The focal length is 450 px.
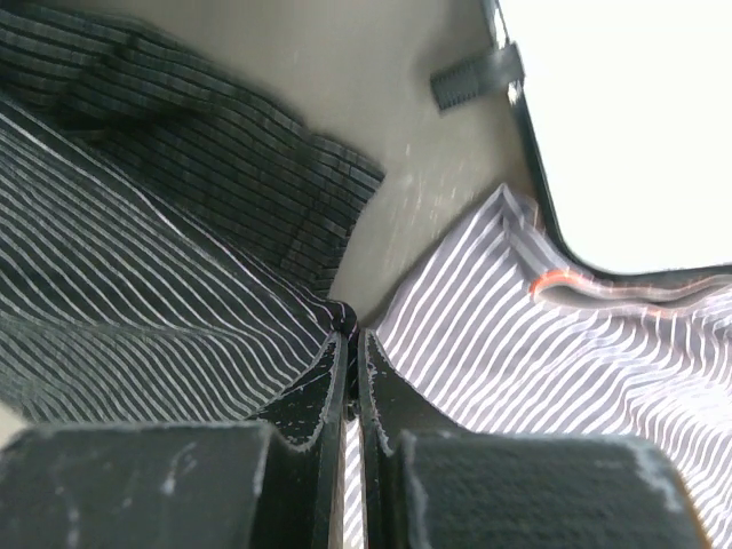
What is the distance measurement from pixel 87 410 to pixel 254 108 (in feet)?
0.494

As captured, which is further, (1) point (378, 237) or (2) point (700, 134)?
(1) point (378, 237)

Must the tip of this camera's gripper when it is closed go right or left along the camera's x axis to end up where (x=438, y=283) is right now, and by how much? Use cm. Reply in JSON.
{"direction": "right", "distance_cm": 3.5}

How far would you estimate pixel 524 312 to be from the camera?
0.196 m

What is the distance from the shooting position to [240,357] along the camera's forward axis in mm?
180

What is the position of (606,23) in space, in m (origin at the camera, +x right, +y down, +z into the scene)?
(0.069, -0.073, 0.127)

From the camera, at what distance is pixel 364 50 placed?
6.56 inches

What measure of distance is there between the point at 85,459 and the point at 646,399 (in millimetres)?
242

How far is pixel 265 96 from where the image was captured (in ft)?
0.559

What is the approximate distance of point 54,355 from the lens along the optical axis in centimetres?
18.5

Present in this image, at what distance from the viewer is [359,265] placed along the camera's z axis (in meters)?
0.195

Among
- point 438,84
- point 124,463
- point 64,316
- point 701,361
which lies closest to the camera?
point 124,463

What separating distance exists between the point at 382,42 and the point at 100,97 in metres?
0.107

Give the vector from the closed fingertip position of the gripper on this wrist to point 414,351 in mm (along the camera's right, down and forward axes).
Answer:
(26, 13, 54)

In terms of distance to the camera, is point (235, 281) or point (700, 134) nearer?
point (700, 134)

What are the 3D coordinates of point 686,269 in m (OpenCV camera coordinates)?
(0.109, -0.003, 0.150)

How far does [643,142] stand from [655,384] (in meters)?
0.127

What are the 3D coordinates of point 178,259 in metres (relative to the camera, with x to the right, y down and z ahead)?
(-0.069, -0.007, 0.164)

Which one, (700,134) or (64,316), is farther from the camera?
(64,316)

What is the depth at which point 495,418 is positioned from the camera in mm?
219

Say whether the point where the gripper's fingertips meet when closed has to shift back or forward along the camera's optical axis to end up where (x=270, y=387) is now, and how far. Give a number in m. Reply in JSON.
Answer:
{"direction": "forward", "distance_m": 0.034}

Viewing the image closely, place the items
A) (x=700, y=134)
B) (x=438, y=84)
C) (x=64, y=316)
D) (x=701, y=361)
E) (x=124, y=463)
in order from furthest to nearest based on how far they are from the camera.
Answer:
(x=701, y=361), (x=64, y=316), (x=438, y=84), (x=700, y=134), (x=124, y=463)

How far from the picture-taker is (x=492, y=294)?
193 mm

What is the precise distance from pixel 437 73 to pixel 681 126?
84mm

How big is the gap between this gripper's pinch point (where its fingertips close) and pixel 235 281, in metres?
0.051

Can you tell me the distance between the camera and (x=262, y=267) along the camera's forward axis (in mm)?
168

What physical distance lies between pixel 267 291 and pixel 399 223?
0.205 feet
